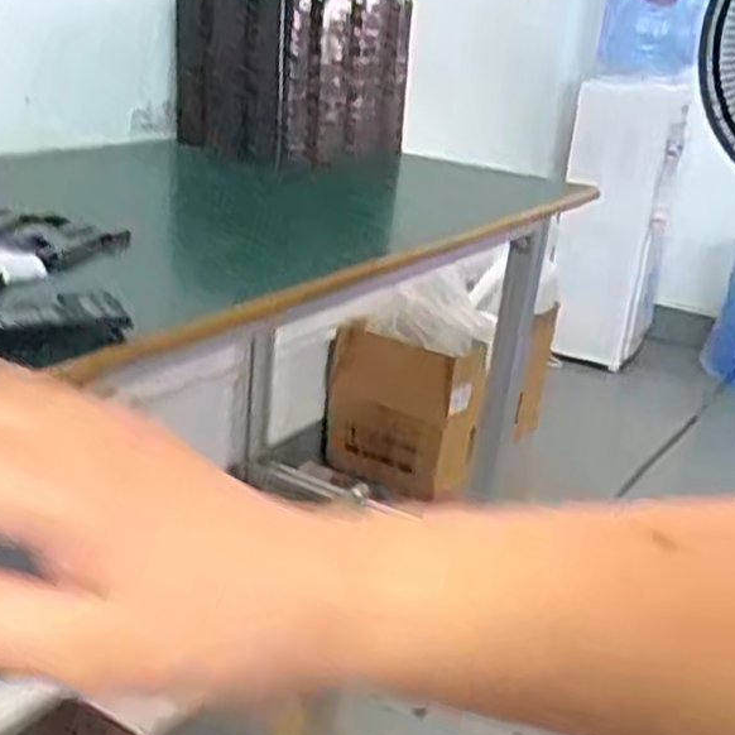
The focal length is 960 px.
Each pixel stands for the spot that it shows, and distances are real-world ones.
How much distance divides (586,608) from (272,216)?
1.30 meters

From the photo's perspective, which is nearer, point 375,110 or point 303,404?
point 375,110

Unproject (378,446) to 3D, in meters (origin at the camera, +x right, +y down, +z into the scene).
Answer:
(0.022, 0.167, 2.029)

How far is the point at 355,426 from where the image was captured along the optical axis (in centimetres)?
202.1

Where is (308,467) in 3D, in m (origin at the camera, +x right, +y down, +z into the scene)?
(-0.127, 0.217, 2.073)

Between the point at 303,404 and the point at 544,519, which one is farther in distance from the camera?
the point at 303,404

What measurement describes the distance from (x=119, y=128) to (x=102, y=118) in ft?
0.09

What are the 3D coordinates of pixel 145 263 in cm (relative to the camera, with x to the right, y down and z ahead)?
(-35.3, -16.6, 153.3)

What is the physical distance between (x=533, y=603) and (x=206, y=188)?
1.29 metres

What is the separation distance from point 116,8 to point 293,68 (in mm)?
263

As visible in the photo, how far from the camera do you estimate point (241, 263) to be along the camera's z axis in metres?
1.57

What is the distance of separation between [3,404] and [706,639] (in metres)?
0.20

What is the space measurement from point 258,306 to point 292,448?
1363mm

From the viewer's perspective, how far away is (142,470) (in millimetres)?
222

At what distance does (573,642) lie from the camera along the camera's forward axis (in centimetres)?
26.2

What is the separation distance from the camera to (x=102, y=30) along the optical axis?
1.36 meters

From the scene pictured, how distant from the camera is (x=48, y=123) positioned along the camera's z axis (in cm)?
143.4

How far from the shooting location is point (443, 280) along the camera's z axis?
74.45 inches

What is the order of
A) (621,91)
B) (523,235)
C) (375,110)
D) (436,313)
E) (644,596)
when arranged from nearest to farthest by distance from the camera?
(644,596)
(523,235)
(375,110)
(436,313)
(621,91)

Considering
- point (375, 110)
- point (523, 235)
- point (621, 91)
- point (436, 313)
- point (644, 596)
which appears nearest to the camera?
point (644, 596)

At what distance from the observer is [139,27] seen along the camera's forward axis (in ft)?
4.44

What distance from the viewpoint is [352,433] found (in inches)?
79.61

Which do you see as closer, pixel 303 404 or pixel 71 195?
pixel 71 195
